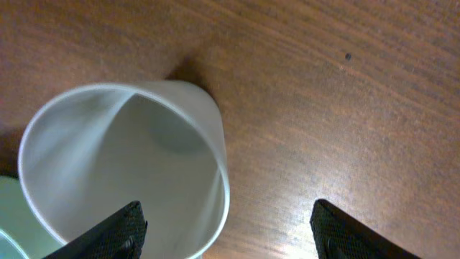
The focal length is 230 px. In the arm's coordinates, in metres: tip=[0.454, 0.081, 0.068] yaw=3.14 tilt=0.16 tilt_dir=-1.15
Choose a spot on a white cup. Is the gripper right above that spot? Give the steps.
White cup: at (123, 144)
Going straight down, the gripper lands at: (228, 212)
Gap right in the picture ≈ -0.072 m
Gap up in the picture ≈ 0.005 m
Picture right, in the arm's axes = (cos(yaw), sin(yaw)) = (cos(3.14), sin(3.14)) = (-1.000, 0.002)
Picture up, in the arm's axes = (-sin(yaw), cos(yaw)) = (-0.002, -1.000)
Move = gap right × picture right + gap up × picture up = -0.072 × (-1.000, 0.002) + 0.005 × (-0.002, -1.000) = (0.072, -0.005) m
Goal = tip + move = (0.454, 0.081) + (0.072, -0.005) = (0.526, 0.076) m
Distance to move = √(0.072² + (-0.005)²) = 0.072 m
Lined up (within 0.02 m)? 0.072 ≥ 0.02, so no
